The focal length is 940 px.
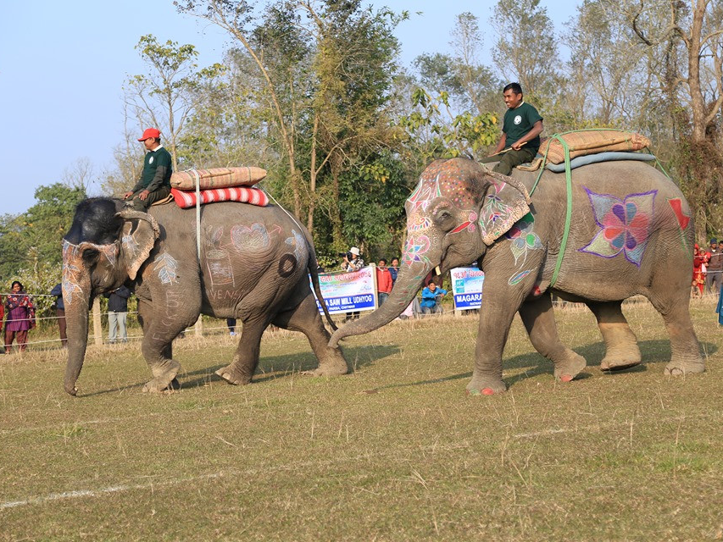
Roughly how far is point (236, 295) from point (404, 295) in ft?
10.1

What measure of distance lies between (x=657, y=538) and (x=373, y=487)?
1688mm

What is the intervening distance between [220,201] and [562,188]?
417 cm

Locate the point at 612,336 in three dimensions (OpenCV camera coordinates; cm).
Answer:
(266, 70, 1002)

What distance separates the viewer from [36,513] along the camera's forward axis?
5266 millimetres

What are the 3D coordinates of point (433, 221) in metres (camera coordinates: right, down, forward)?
(0.67, -0.46, 8.73)

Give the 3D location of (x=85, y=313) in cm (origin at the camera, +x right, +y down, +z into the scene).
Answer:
(-306, 47, 1041)

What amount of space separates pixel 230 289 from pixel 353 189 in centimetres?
2379

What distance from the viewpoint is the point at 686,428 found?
6458 mm

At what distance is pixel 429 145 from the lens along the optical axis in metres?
34.9

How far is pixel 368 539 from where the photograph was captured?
443 centimetres

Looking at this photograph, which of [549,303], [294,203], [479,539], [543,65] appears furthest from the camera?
[543,65]

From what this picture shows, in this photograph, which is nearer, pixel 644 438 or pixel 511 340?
pixel 644 438

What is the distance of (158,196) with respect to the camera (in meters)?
11.1

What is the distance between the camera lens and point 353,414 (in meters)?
7.99

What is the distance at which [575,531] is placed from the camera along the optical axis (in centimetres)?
435

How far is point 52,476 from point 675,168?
3240 centimetres

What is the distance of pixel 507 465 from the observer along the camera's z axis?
563cm

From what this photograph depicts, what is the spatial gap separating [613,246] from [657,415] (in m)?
2.61

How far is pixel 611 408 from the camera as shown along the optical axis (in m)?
7.50

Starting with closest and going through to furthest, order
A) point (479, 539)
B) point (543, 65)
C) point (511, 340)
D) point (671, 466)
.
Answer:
point (479, 539) < point (671, 466) < point (511, 340) < point (543, 65)

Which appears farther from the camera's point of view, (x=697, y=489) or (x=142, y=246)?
(x=142, y=246)
